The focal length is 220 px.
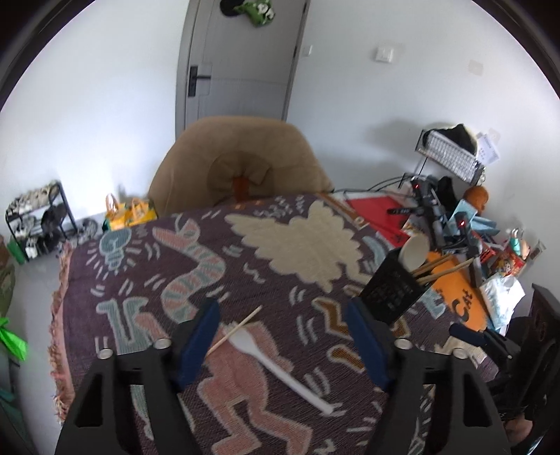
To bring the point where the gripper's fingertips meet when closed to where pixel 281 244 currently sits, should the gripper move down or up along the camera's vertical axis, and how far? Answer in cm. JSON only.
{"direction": "up", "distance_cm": 3.3}

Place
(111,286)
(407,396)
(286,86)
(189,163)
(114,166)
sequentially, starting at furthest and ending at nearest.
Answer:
1. (286,86)
2. (114,166)
3. (189,163)
4. (111,286)
5. (407,396)

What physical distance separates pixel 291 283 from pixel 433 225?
450mm

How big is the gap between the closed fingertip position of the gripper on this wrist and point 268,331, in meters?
0.176

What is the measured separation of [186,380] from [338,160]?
1.328 m

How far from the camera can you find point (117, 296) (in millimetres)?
264

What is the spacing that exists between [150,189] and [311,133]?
46.26 inches

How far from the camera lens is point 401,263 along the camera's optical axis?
0.249m

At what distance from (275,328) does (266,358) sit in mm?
50

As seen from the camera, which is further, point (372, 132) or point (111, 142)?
point (111, 142)

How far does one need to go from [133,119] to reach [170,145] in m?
0.366

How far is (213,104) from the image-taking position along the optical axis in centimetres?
124.8

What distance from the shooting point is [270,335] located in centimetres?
27.8

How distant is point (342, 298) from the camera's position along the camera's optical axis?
0.346 m

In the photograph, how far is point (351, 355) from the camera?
0.270 meters

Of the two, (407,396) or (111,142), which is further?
(111,142)

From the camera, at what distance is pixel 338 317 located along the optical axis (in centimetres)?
31.6

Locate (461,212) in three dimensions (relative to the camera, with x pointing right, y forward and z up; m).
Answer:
(0.487, 0.430, 0.084)

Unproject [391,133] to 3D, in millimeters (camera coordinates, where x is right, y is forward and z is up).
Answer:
(525, 843, 526)

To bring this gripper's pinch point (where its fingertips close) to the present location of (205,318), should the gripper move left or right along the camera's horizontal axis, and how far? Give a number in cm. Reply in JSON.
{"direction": "left", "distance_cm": 3.5}

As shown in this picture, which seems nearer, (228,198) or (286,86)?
(228,198)

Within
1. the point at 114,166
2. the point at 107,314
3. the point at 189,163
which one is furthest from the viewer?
the point at 114,166

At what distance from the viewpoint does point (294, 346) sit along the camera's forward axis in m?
0.271

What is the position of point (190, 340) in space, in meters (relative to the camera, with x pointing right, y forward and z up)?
(-0.037, 0.075, -0.039)

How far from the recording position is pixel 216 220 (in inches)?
17.42

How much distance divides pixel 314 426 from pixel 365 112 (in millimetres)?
1243

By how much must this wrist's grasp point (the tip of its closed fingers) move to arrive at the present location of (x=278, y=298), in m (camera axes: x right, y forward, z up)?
(-0.006, 0.196, -0.051)
